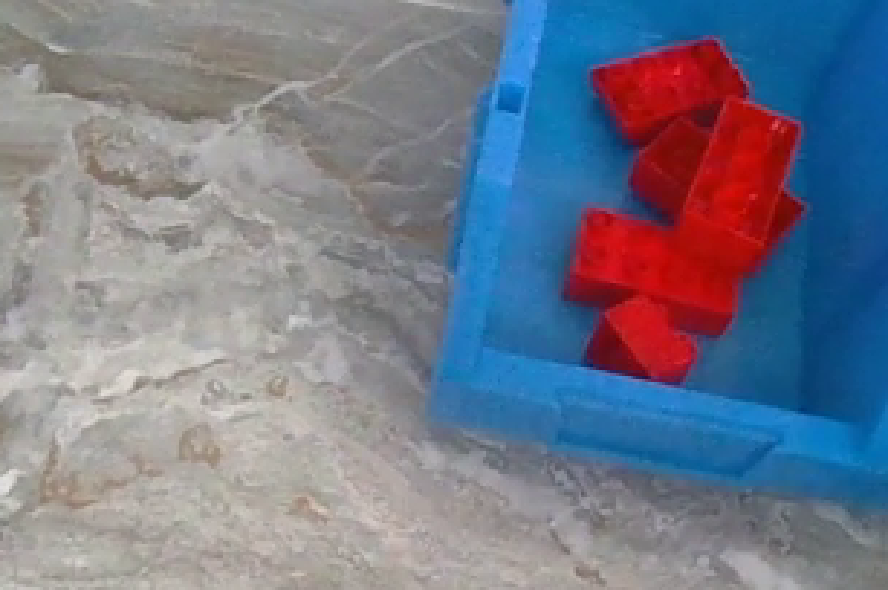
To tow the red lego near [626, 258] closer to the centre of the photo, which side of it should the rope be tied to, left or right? Left.
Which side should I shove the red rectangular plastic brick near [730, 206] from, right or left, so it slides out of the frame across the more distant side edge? Right.
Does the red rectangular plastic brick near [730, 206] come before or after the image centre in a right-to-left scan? Before.
